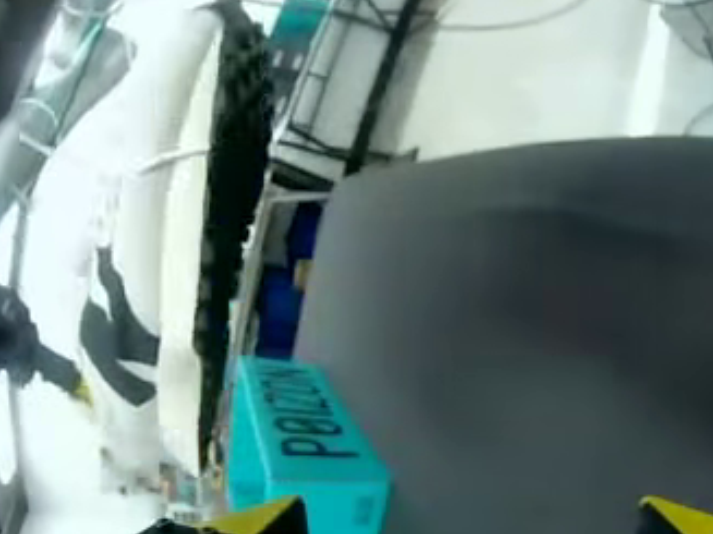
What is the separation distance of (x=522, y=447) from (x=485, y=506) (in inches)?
2.94

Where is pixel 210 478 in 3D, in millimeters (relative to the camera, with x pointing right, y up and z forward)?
(-1099, -1403, 2890)

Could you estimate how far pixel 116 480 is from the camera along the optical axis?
120.91 inches

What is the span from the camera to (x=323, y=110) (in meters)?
3.21

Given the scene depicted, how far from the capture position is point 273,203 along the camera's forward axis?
2.77m

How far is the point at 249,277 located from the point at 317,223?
0.62 metres

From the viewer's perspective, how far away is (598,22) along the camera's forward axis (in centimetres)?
140.6

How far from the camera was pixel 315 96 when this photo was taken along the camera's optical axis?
3.18m

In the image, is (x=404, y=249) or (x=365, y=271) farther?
(x=365, y=271)

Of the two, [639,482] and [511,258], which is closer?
[639,482]

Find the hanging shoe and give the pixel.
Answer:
(179, 234)

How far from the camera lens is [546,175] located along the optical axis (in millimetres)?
382

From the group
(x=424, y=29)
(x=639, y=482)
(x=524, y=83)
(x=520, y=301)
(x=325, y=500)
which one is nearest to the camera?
(x=639, y=482)

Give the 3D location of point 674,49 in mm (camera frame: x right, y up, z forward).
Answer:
(853, 683, 995)

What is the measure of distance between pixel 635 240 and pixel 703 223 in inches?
2.16

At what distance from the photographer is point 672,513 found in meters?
0.07

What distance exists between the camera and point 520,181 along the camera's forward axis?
1.373ft

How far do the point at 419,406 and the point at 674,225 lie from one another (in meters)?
0.34
